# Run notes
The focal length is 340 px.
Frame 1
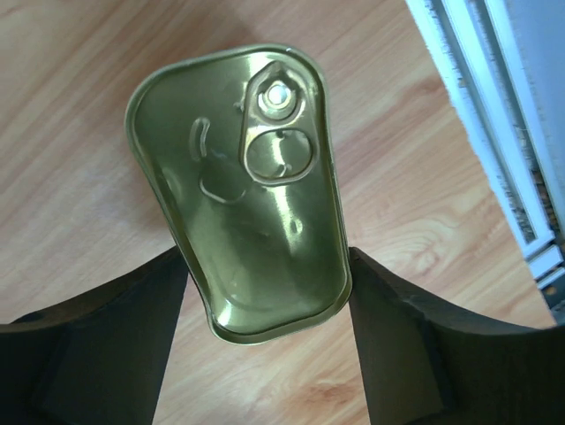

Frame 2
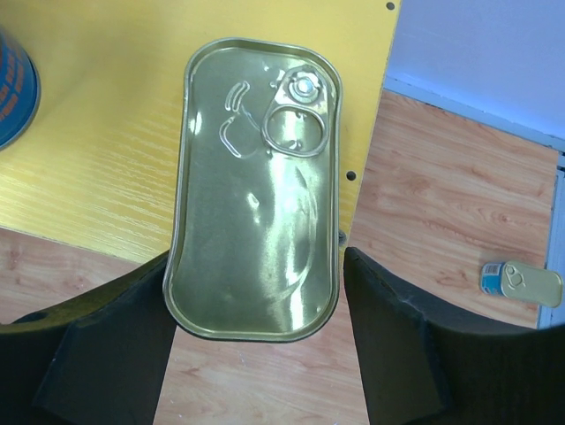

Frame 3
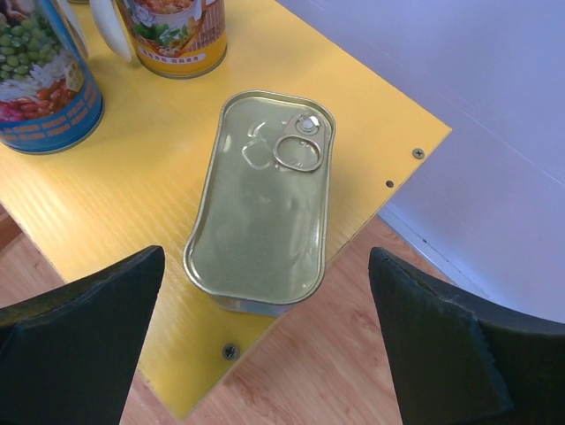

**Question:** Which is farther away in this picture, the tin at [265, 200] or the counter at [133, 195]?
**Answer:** the counter

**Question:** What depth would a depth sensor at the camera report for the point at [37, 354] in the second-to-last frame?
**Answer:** approximately 5.7 centimeters

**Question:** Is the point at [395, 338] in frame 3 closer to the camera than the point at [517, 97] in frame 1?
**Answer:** yes

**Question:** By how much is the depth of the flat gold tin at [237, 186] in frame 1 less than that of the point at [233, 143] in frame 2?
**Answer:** 3.8 centimeters

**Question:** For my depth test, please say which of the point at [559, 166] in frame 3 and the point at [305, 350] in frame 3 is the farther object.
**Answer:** the point at [305, 350] in frame 3

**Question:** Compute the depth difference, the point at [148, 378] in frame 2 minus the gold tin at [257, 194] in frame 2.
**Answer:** approximately -2.9 centimeters

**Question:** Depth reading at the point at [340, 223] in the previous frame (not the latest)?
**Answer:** approximately 16.6 centimeters

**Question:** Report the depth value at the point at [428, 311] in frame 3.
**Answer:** approximately 9.2 centimeters

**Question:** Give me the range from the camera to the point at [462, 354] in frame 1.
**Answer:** approximately 5.6 centimeters

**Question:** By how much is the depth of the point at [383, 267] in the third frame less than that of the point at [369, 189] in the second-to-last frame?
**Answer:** 41.2 centimeters

